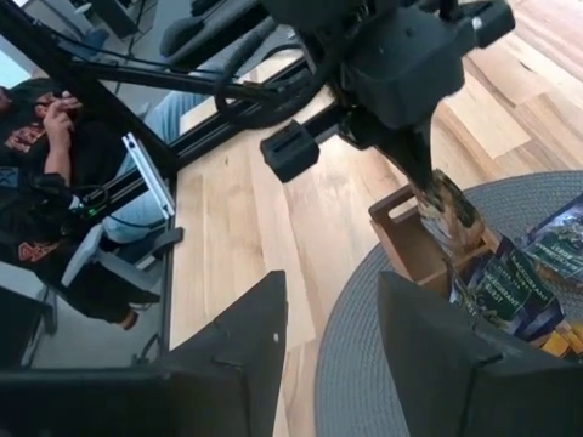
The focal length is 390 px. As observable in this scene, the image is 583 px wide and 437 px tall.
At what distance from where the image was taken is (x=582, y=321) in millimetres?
279

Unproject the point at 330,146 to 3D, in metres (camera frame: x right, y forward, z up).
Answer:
(0.054, 0.538, 0.099)

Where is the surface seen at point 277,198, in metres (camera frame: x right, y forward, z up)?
(-0.018, 0.534, 0.027)

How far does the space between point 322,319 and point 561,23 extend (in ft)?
1.428

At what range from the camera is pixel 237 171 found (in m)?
0.618

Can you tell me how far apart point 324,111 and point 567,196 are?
0.232 m

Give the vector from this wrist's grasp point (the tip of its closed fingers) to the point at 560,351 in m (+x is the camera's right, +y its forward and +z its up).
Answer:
(0.150, 0.123, -0.061)

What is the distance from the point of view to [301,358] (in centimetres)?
38.1

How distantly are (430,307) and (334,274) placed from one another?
339 mm

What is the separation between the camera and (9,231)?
1287 mm

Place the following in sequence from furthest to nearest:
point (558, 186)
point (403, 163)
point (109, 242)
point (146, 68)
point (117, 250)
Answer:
point (117, 250)
point (109, 242)
point (146, 68)
point (558, 186)
point (403, 163)

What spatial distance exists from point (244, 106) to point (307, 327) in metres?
0.428

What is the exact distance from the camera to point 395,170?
0.453m

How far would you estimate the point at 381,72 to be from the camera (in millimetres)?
197

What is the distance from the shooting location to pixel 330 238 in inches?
17.61

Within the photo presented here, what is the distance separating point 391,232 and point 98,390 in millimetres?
356

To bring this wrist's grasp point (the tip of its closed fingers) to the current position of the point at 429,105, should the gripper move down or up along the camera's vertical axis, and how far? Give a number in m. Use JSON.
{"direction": "up", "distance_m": 0.079}

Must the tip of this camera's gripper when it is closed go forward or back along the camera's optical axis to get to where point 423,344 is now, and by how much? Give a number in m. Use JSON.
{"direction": "back", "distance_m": 0.032}

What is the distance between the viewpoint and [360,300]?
1.255 feet

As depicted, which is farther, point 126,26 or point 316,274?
point 126,26

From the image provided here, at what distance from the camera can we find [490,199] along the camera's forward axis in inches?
14.56

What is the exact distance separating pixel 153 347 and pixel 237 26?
0.699 meters

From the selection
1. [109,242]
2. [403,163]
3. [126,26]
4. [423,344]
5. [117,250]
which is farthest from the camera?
[126,26]

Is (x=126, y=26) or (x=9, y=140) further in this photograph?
(x=126, y=26)

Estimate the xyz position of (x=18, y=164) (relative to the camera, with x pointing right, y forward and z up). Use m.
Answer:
(-0.851, 1.233, 0.169)

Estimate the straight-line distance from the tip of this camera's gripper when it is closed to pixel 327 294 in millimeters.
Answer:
305

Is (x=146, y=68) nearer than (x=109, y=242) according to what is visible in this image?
Yes
